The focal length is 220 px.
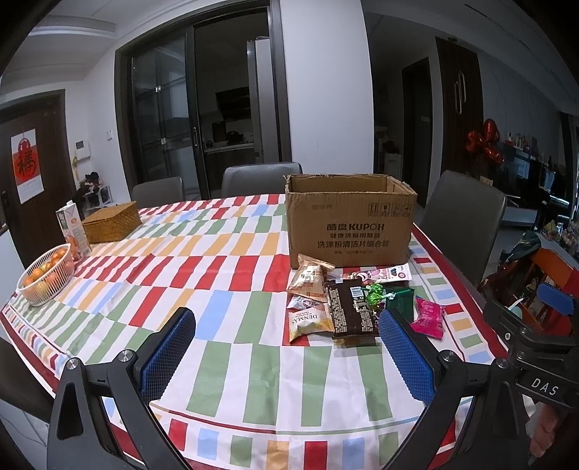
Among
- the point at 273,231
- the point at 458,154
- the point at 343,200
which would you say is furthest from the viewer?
the point at 458,154

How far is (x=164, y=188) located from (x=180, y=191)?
10.2 cm

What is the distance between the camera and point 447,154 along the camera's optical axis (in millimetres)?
1912

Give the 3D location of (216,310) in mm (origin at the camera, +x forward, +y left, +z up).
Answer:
(339, 113, -106)

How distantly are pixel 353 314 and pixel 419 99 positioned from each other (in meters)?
3.457

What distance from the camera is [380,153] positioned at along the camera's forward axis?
3.369 metres

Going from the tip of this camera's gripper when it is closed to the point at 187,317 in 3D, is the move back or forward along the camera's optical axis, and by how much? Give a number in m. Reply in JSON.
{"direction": "back", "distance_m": 0.031}

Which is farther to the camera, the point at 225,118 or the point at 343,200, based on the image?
the point at 225,118

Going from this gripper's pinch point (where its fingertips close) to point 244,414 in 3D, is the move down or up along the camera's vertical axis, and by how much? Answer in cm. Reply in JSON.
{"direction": "down", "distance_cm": 15.2}

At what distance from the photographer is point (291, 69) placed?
45.50 inches

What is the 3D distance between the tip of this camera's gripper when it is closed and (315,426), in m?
0.164

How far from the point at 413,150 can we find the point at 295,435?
3750 millimetres

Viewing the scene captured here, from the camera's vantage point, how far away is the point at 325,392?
0.692 ft

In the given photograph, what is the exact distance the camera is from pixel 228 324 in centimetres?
31.3

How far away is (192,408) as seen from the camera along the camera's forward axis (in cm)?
19.1

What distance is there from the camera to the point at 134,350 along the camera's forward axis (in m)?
0.258

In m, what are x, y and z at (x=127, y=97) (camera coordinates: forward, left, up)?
(1.311, 1.475, 1.374)

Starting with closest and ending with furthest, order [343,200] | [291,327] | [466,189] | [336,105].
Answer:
[291,327]
[343,200]
[466,189]
[336,105]

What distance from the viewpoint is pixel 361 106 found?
1.249 m

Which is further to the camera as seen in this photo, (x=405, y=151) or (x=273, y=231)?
(x=405, y=151)

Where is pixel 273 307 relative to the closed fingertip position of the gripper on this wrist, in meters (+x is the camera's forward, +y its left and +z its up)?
(0.211, 0.021, -0.063)

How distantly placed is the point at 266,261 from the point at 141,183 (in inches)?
78.11

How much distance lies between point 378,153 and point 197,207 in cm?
353.6

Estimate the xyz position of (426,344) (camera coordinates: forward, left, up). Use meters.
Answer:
(0.070, -0.056, -0.040)

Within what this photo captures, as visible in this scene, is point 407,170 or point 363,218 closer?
point 363,218

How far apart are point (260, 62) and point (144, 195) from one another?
1308mm

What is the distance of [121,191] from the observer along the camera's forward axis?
1698 millimetres
